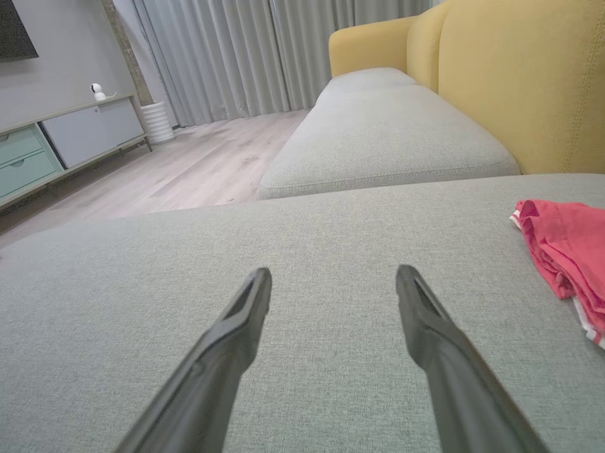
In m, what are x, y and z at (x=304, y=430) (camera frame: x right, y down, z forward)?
(0.001, 0.122, 0.175)

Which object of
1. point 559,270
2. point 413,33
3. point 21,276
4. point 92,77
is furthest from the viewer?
point 92,77

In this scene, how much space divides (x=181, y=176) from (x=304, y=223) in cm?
197.4

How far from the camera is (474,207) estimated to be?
34.5 centimetres

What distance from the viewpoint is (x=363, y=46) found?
2547 millimetres

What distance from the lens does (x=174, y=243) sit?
39.9 cm

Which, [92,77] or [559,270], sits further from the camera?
[92,77]

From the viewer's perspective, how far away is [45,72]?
249.8 cm

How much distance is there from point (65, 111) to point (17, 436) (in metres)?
2.657

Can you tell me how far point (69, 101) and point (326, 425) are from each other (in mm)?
3330

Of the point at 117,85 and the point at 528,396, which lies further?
the point at 117,85

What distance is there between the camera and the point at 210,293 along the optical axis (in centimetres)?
29.4

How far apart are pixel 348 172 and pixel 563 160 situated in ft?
1.248

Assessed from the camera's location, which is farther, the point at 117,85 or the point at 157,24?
the point at 157,24

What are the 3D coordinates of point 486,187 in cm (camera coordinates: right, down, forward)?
(24.6, -5.3, 40.0)

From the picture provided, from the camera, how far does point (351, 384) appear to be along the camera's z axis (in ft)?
0.627

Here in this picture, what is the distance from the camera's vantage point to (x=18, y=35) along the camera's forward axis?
2.263m

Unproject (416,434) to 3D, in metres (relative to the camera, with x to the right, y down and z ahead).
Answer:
(0.064, 0.117, 0.160)

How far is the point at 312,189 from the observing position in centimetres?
64.2

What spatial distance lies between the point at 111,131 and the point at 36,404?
2875 millimetres

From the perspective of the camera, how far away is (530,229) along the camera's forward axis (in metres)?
0.250

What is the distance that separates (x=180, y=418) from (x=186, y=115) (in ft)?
14.723

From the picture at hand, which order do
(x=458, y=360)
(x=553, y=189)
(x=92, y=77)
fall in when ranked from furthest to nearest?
(x=92, y=77), (x=553, y=189), (x=458, y=360)
